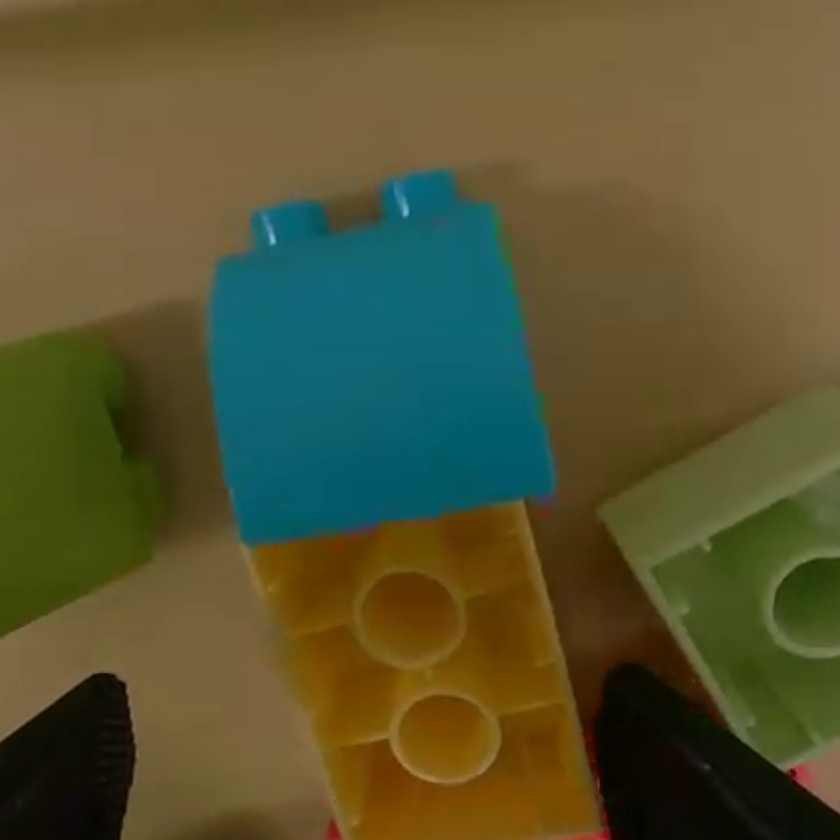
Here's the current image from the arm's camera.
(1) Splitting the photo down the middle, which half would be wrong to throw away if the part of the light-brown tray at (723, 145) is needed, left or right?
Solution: Right.
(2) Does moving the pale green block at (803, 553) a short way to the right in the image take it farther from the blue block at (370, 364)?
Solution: Yes.
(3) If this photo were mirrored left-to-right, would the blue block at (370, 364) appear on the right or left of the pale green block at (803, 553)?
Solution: Right.
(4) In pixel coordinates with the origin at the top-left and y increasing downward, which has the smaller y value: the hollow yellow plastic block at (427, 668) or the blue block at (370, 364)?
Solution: The blue block.
